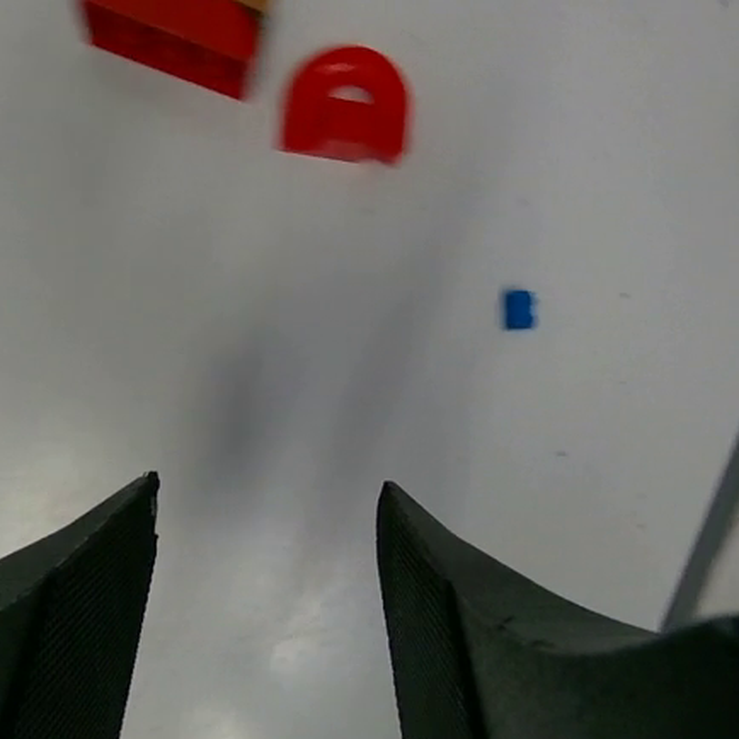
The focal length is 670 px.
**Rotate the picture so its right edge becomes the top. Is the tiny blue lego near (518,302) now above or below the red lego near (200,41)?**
Above

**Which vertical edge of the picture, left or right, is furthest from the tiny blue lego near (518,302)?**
Left

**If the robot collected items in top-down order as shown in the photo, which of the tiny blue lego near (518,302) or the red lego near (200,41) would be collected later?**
The tiny blue lego

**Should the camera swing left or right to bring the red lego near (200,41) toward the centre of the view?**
Left

